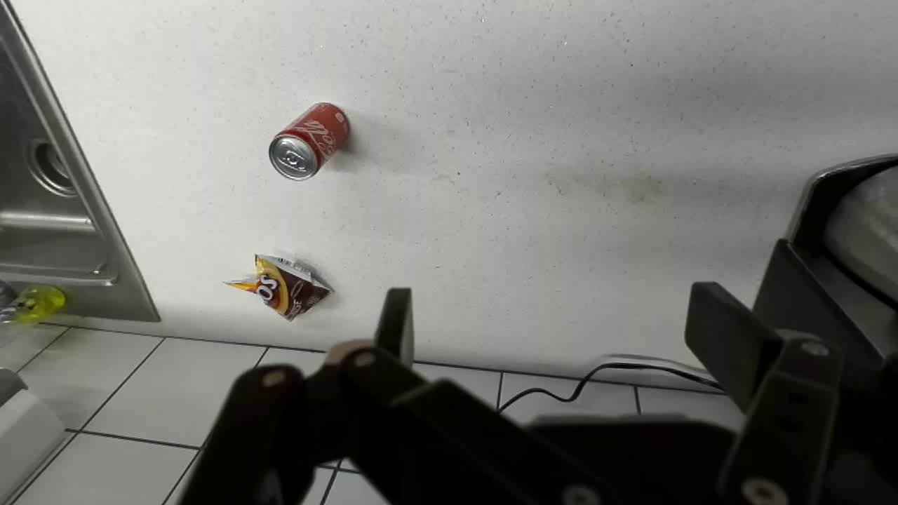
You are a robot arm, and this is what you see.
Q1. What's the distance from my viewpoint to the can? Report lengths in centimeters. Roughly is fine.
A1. 55

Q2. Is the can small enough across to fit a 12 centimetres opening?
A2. Yes

